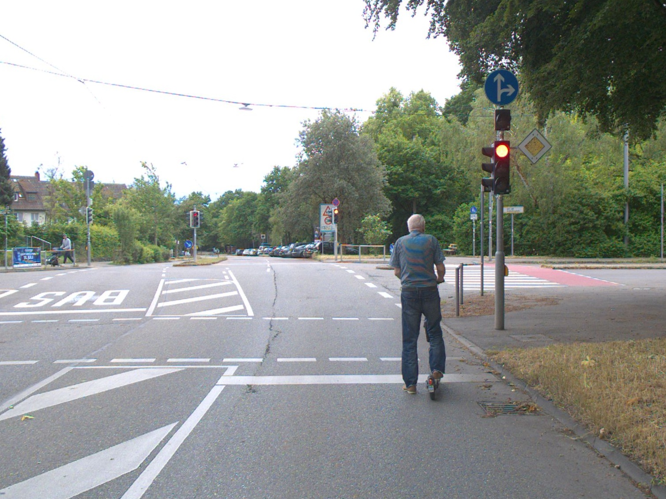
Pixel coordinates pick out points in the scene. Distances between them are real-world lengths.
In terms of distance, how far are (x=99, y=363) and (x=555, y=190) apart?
120 feet

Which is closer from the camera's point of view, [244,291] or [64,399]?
[64,399]

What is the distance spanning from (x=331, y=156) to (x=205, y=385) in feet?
147

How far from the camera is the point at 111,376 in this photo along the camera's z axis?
8.35 m

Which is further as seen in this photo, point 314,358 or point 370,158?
point 370,158

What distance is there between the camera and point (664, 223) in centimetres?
4242

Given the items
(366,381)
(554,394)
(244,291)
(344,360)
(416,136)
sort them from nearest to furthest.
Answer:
(554,394)
(366,381)
(344,360)
(244,291)
(416,136)

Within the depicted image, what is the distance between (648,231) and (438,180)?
21919mm

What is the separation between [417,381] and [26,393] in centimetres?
396

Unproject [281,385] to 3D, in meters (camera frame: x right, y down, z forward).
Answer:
(-0.56, 1.41, 7.79)

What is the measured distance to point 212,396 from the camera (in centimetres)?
722

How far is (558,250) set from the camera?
42337mm

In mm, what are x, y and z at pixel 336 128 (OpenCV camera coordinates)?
(249, -8507, 52597)

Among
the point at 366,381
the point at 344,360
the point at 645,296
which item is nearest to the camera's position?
the point at 366,381

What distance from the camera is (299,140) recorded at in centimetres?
5426

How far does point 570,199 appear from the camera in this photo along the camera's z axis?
4160 centimetres

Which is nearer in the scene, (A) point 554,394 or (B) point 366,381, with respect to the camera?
(A) point 554,394

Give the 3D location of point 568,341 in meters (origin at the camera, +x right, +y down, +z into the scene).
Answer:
(3.40, 1.28, 10.14)

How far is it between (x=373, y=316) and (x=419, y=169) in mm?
47299

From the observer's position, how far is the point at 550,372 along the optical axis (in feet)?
23.3

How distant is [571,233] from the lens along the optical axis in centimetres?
4165

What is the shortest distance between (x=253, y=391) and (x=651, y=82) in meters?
12.2

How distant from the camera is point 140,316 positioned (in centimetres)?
1453
